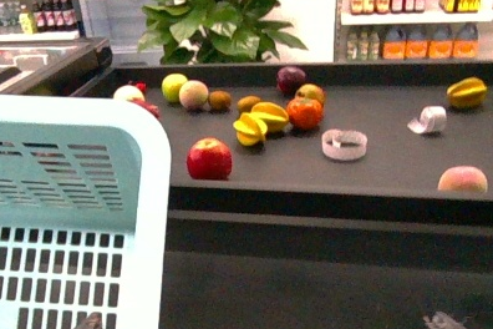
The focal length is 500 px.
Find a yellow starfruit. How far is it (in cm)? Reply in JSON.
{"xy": [467, 92], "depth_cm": 125.2}
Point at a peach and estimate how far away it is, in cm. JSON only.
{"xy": [462, 178], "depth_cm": 89.2}
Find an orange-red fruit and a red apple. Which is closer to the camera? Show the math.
Orange-red fruit: at (305, 114), depth ≈ 123.9 cm
Red apple: at (208, 158), depth ≈ 104.2 cm
Comparison: 104.2 < 123.9
Closer to the camera: red apple
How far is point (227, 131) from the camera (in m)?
1.284
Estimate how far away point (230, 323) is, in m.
0.700
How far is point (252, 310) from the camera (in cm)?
71.5
